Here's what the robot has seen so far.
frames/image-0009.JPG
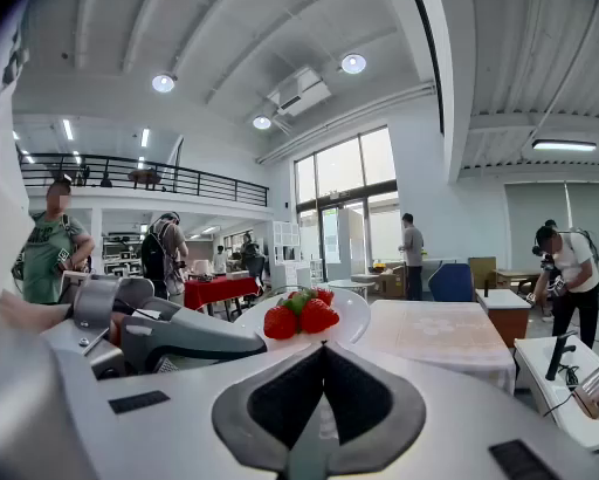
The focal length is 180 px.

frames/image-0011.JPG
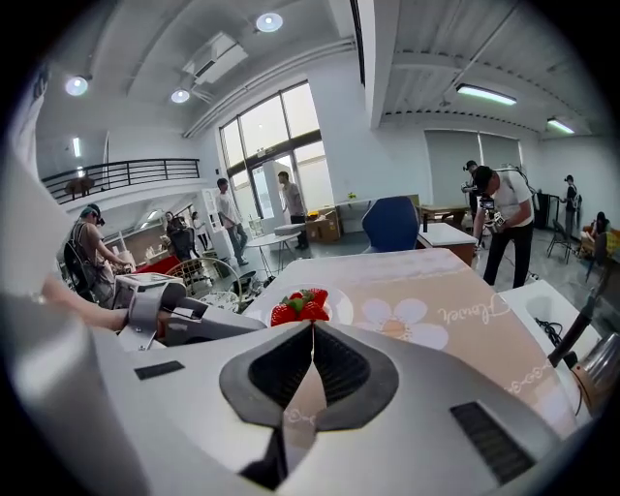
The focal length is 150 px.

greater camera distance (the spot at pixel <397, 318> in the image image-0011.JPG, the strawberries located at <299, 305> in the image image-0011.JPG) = the spot at pixel <397, 318> in the image image-0011.JPG
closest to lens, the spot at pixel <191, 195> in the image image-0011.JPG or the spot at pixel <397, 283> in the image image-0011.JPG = the spot at pixel <397, 283> in the image image-0011.JPG
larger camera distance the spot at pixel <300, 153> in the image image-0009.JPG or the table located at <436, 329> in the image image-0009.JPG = the spot at pixel <300, 153> in the image image-0009.JPG
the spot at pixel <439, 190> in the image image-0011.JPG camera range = 2.7 metres
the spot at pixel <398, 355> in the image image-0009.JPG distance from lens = 0.4 metres
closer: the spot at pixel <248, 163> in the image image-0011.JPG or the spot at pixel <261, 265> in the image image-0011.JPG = the spot at pixel <261, 265> in the image image-0011.JPG
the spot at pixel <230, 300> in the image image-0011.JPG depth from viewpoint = 0.7 metres
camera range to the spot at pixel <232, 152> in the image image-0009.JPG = 5.9 metres
